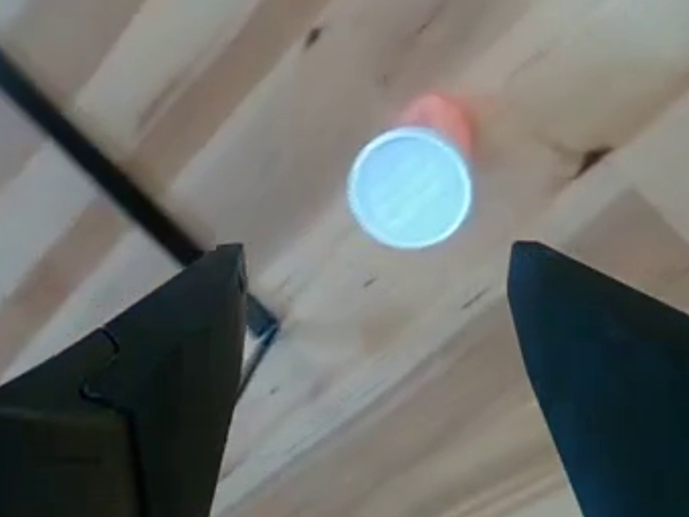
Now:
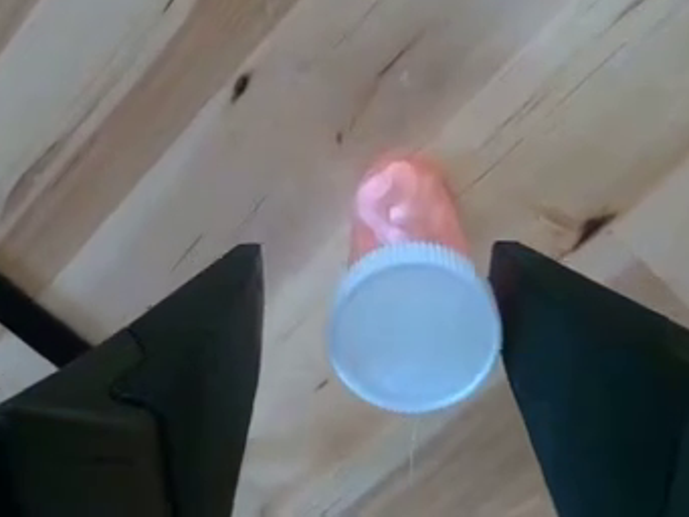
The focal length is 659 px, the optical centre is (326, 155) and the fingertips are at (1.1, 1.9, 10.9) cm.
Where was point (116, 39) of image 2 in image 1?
[223, 0]
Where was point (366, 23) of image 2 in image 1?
out of view
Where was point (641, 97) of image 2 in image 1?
[633, 50]
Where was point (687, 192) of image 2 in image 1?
[675, 132]
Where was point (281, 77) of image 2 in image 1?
[344, 30]
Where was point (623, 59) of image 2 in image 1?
[617, 17]
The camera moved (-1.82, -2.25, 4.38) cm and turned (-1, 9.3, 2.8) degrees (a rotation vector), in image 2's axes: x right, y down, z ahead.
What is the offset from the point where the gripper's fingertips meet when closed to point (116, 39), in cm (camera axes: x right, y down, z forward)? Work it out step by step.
In image 1: (223, 0)
Lens distortion: small
Corrected for the turn = (223, 0) rotated by (1, -9.3, -2.8) degrees = (101, -11)
Disparity in y = -11 − 39 = -50 px
Pixels from centre = -11 − 155 = -166 px
Depth = (focal length × move down − pixels from centre × move ahead) ÷ disparity = (659 × (-2.25) − (-166) × 4.38) ÷ (-50) = (-1482.75 − (-727.08)) ÷ (-50) = -755.67 ÷ (-50) = 15.1 cm
Right of the camera = (x − centre x) × depth ÷ focal length = (116 − 326) × 15.1 ÷ 659 = -4.8 cm
Down from the camera = (y − centre y) × depth ÷ focal length = (39 − 155) × 15.1 ÷ 659 = -2.7 cm
From the fingertips = (right, down, depth) − fingertips = (-4.8, -2.7, 15.1) − (1.1, 1.9, 10.9) = (-5.9, -4.6, 4.2) cm
If I closed now, would that point be between the fingertips? no
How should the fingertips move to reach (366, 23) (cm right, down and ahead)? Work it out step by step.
In image 1: out of view, so can't triangulate
Depth by eye ≈ 14.8 cm
Right of the camera = (x − centre x) × depth ÷ focal length = (366 − 326) × 14.8 ÷ 659 = 0.9 cm
Down from the camera = (y − centre y) × depth ÷ focal length = (23 − 155) × 14.8 ÷ 659 = -3.0 cm
From the fingertips = (right, down, depth) − fingertips = (0.9, -3.0, 14.8) − (1.1, 1.9, 10.9) = (-0.2, -4.9, 3.9) cm
If I closed now, would that point be between the fingertips? no
